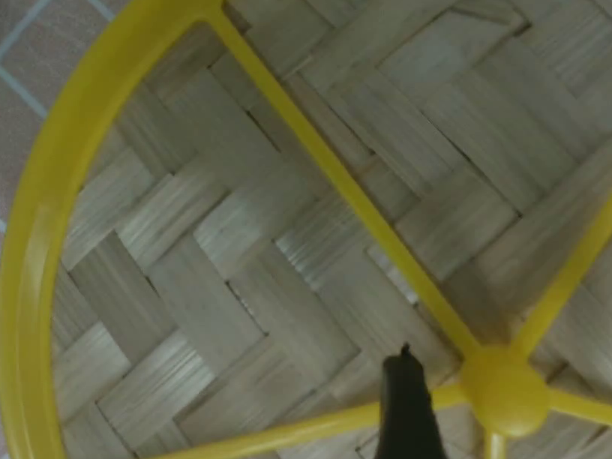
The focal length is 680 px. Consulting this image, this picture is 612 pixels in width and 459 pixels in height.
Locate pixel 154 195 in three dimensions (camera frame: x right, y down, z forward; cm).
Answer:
(-4.5, -1.0, 19.9)

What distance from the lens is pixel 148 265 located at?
0.656 feet

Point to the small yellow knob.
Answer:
(505, 391)

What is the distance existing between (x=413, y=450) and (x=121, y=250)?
13.4 centimetres

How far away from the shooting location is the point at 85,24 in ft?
0.795

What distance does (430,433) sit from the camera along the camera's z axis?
8.8cm

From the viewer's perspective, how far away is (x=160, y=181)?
19.9 cm

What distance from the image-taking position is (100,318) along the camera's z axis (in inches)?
7.90

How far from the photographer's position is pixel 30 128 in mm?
245

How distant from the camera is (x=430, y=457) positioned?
83 mm

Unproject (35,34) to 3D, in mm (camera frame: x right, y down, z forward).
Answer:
(-98, -71, 245)

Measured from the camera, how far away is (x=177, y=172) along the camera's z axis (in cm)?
20.0
